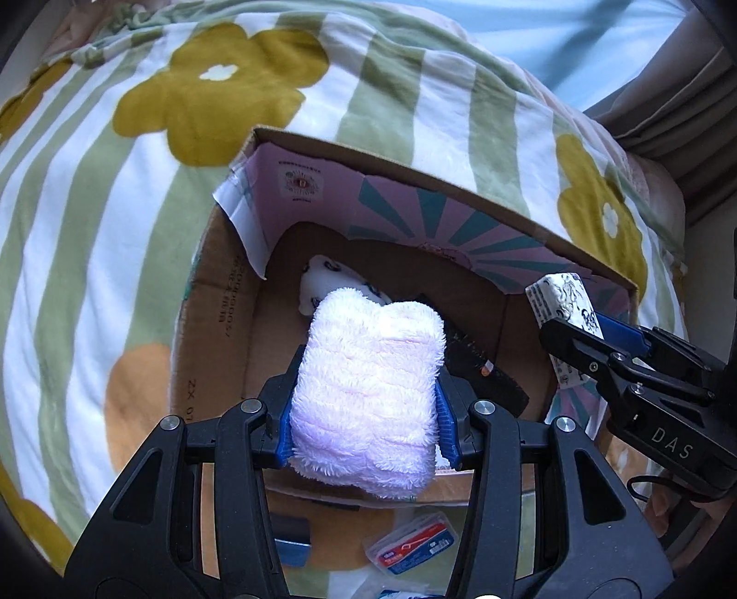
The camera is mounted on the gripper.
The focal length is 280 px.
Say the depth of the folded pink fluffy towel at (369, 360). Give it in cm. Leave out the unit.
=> 9.6
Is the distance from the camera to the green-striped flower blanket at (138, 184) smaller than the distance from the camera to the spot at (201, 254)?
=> No.
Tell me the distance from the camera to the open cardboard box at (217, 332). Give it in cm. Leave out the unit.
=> 15.7
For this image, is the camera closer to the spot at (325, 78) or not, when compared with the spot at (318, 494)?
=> No.
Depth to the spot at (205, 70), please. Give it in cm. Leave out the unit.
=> 23.2
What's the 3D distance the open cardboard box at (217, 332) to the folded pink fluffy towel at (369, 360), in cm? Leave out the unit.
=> 11.1
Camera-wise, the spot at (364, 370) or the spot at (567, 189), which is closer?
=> spot at (364, 370)
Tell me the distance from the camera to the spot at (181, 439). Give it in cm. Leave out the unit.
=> 5.9
